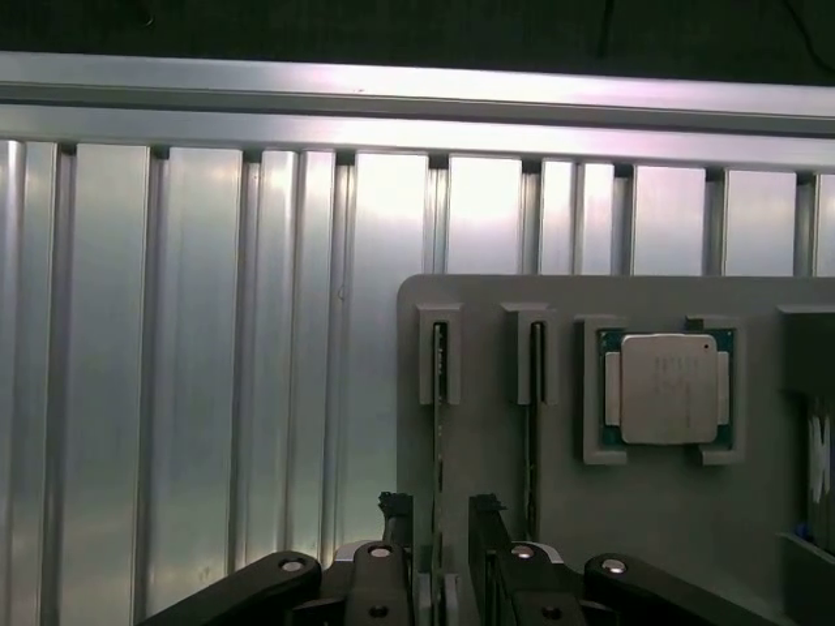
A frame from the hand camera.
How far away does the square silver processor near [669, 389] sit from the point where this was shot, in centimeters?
Around 19.8 centimeters.

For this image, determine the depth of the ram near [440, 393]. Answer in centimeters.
Around 19.3 centimeters.

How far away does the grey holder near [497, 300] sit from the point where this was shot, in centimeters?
Around 21.2 centimeters.

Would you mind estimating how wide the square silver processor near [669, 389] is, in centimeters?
Around 3.9 centimeters.

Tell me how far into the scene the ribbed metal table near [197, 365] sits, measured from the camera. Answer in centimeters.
Around 21.8 centimeters.

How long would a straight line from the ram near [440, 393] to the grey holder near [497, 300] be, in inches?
Around 1.9 inches.

